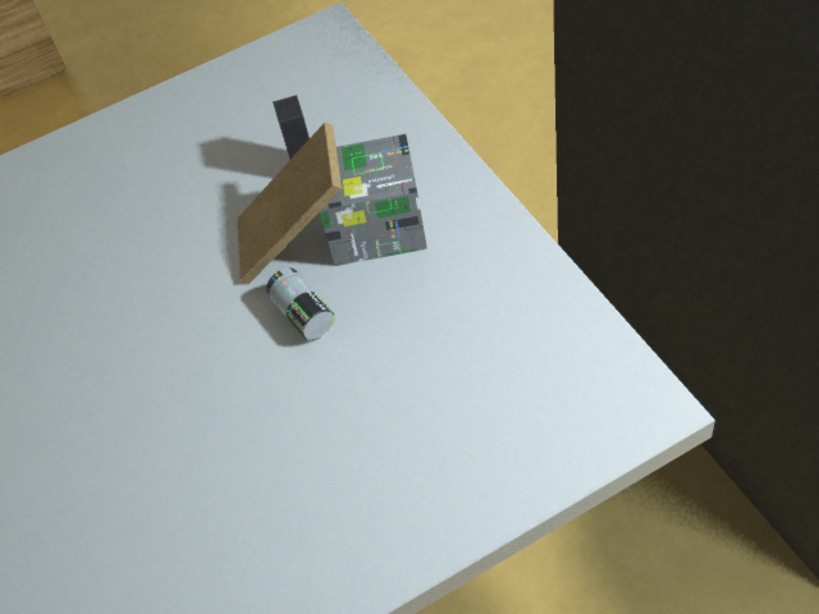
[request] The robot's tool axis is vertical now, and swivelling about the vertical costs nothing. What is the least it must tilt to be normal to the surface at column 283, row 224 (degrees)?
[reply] 44°.
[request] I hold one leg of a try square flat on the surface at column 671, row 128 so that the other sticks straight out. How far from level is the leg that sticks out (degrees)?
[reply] 0°.
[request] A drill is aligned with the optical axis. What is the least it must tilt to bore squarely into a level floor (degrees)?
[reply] 37°.
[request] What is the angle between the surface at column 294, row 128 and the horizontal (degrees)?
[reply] 90°.
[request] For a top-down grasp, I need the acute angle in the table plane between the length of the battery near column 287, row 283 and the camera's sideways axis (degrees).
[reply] 54°.
